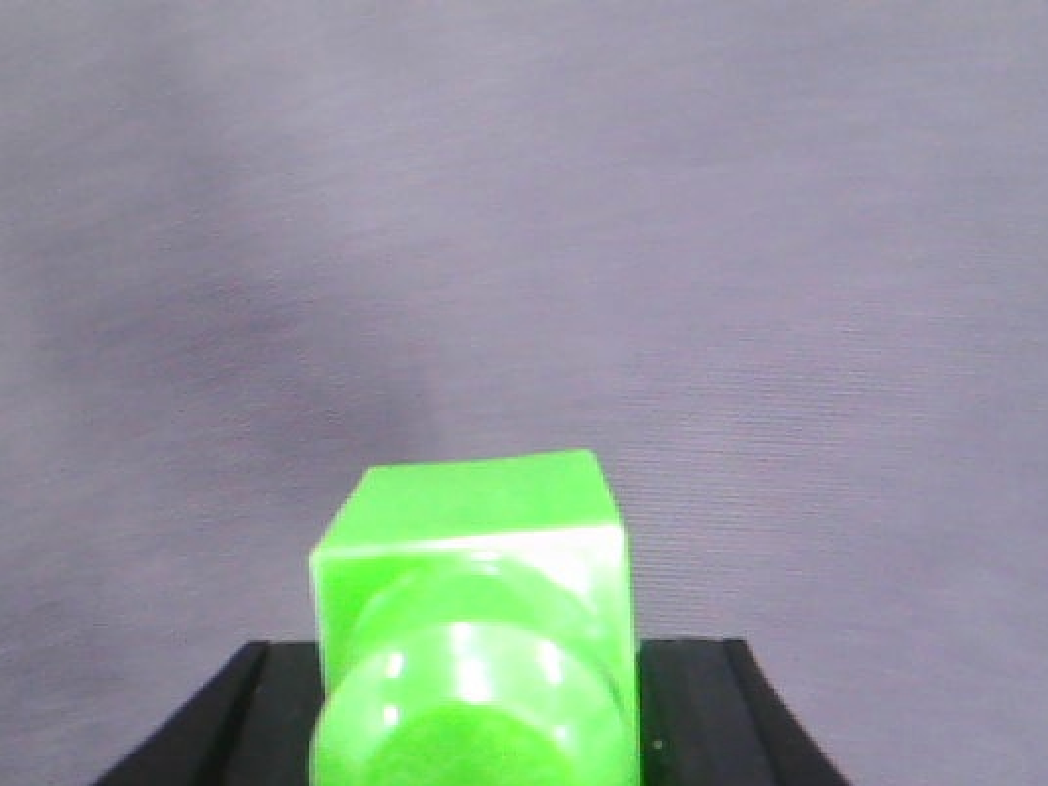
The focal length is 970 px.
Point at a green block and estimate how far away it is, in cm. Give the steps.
Pixel: (477, 779)
Opposite edges: (326, 707), (635, 694)
Span in the image = sqrt((635 - 326)^2 + (707 - 694)^2) = 309 px
True span ≈ 2.9 cm
Depth = focal length * true span / span in the image = 970 * 2.9 / 309 = 9.1 cm
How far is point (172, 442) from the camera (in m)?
0.233
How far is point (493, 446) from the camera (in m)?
0.233
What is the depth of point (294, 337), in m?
0.233
